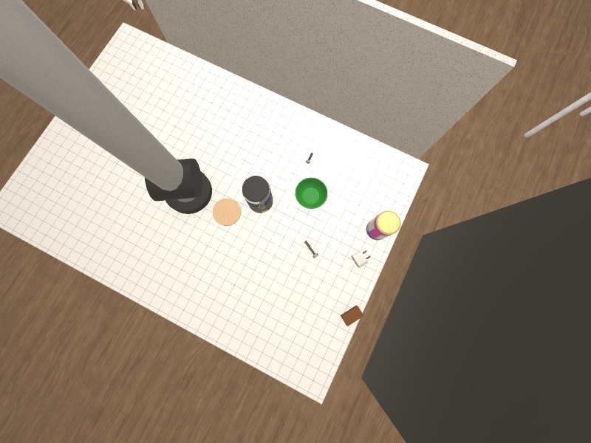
the bowl at pixel 311,193 camera range = 94 centimetres
the can at pixel 383,225 camera range = 80 centimetres
the point at 16,281 camera range = 158 centimetres
the plug at pixel 360,258 camera range = 88 centimetres
